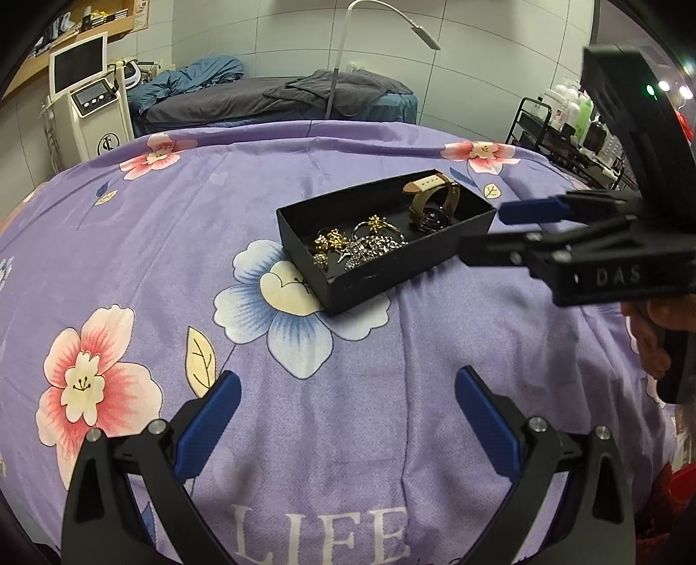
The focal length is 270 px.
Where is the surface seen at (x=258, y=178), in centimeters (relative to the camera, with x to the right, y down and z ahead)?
(-12.1, -15.5, 31.9)

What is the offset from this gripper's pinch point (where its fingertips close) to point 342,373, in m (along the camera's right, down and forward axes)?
(-0.004, 0.016, 0.035)

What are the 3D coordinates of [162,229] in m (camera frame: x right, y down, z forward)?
(-0.212, -0.075, 0.243)

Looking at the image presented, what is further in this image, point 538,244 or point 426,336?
point 426,336

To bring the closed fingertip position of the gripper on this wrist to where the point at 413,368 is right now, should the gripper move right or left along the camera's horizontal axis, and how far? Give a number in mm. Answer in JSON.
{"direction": "right", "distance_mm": 43}

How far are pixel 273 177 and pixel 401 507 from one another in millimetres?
371

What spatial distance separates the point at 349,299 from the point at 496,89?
1.388m

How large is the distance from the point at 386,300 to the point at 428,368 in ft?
0.212

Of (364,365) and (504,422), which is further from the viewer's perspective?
(364,365)

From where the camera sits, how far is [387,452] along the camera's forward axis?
13.4 centimetres

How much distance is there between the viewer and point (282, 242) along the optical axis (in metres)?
0.235

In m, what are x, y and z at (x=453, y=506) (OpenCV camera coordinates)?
(0.061, 0.123, 0.109)

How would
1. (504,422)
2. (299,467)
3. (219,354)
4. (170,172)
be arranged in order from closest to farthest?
(504,422) < (299,467) < (219,354) < (170,172)

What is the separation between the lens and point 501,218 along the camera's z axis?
0.178m

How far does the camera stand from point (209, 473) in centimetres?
11.1

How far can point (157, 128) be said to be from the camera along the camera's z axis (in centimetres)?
95.5

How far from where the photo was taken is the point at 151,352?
15.5 centimetres

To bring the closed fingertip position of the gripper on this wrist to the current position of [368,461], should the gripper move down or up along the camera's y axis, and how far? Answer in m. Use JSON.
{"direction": "down", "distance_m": 0.060}

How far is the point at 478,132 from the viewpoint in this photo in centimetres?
106.3

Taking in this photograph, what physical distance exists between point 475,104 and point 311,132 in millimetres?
1115

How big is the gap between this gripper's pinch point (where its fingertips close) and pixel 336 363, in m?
0.042

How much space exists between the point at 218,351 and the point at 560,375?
25.9cm

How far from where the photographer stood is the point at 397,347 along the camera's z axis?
180mm

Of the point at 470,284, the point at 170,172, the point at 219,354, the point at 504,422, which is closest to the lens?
the point at 504,422

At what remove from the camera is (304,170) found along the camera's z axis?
1.104 ft

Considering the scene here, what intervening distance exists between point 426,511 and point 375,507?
1.17 inches
